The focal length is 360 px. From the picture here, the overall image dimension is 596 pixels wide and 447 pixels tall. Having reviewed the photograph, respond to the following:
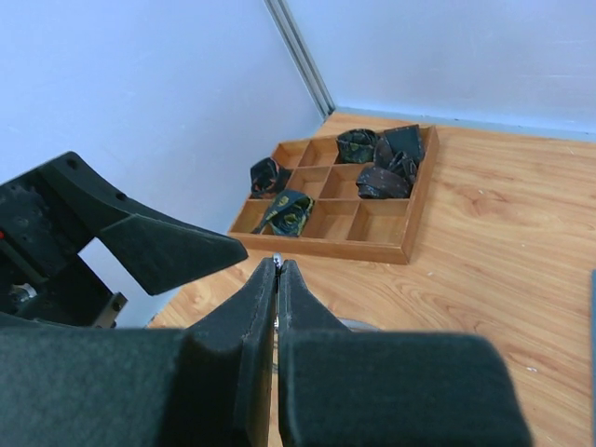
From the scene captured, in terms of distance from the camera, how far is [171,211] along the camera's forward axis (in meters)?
0.760

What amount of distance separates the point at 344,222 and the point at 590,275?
351mm

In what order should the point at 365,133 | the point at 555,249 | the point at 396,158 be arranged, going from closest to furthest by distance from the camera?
1. the point at 555,249
2. the point at 396,158
3. the point at 365,133

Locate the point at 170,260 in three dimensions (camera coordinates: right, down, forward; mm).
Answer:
(-74, 23, 216)

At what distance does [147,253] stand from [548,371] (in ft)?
1.393

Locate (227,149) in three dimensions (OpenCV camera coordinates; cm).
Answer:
(-14.9, -15.8, 80.1)

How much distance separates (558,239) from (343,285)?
0.973ft

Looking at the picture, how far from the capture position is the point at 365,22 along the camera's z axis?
66.7 cm

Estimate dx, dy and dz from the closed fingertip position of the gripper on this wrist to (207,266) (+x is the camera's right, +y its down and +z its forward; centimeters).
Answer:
(-4.6, 0.8, 6.7)

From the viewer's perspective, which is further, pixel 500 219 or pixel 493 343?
pixel 500 219

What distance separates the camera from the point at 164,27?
645mm

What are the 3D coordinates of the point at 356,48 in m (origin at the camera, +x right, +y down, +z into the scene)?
(0.124, -0.350, 0.733)

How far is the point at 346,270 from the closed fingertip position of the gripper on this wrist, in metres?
0.451

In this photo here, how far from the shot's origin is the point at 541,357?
1.302ft

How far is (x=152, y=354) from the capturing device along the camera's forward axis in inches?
1.26

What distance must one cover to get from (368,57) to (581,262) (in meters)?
0.522

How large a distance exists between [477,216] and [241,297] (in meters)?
0.526

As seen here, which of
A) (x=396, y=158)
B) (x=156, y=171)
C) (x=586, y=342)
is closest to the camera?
(x=586, y=342)

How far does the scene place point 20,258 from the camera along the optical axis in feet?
0.575

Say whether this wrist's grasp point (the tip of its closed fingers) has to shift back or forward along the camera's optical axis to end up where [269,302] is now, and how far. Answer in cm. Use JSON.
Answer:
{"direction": "back", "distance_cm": 5.0}

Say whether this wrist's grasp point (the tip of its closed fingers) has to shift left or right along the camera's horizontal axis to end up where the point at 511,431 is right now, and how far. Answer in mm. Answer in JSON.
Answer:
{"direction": "right", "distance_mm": 24}

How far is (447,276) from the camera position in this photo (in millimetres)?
504

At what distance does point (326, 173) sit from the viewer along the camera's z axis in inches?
28.16

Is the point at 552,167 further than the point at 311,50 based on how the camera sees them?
No

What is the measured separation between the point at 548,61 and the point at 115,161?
71.9cm

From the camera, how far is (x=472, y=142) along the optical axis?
633mm

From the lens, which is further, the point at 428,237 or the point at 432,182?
the point at 432,182
